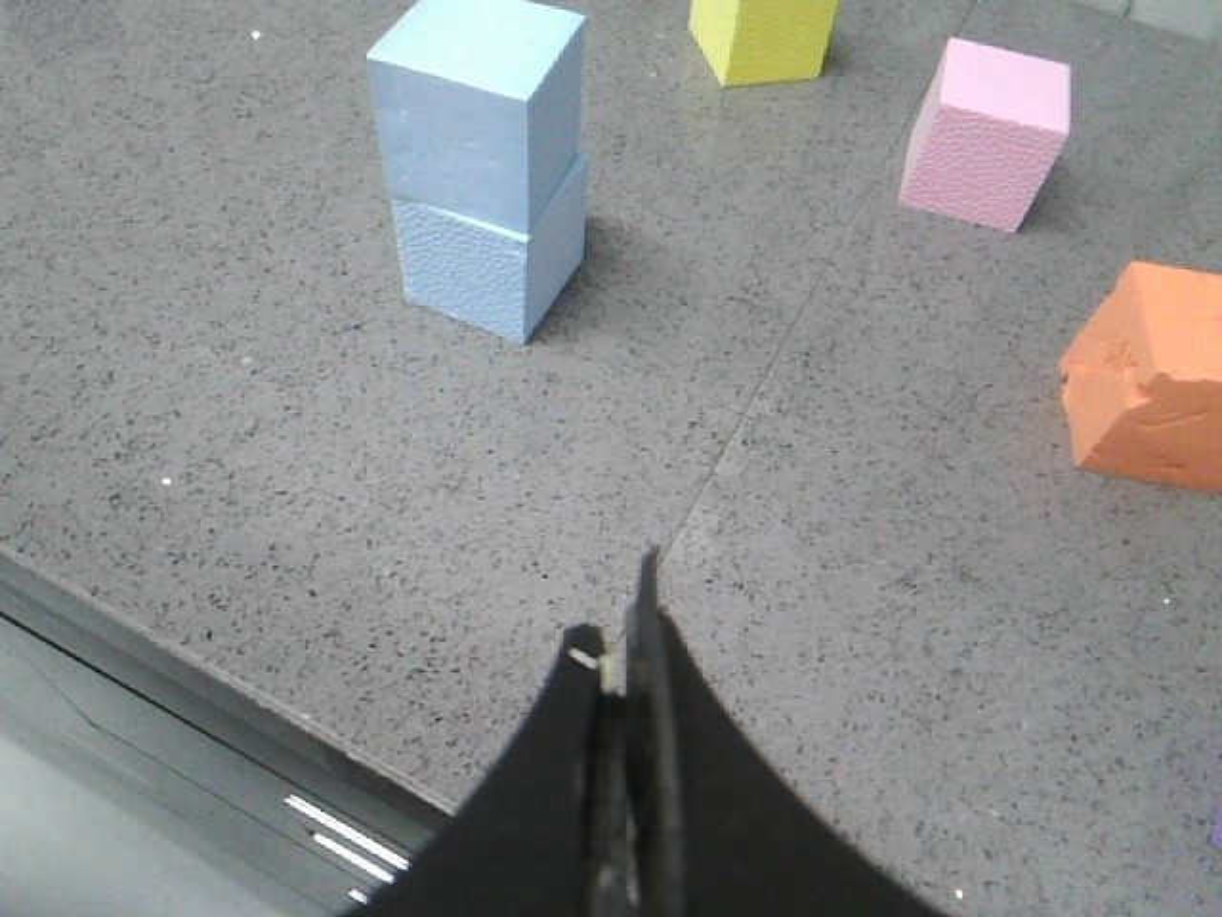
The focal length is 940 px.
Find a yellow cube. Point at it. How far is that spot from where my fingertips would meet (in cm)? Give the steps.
Where the fingertips would meet: at (629, 694), depth: about 11.7 cm
Yellow cube: at (753, 39), depth: about 51.7 cm
Forward = object depth - fingertip depth = 51.7 - 11.7 = 40.0 cm
Right of the fingertips: about 7.8 cm
Down from the fingertips: about -24.9 cm
Total distance = sqrt(forward^2 + right^2 + down^2) = sqrt(40.0^2 + 7.8^2 + (-24.9)^2) = 47.8 cm
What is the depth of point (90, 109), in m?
0.482
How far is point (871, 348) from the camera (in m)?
0.421
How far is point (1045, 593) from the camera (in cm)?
35.2
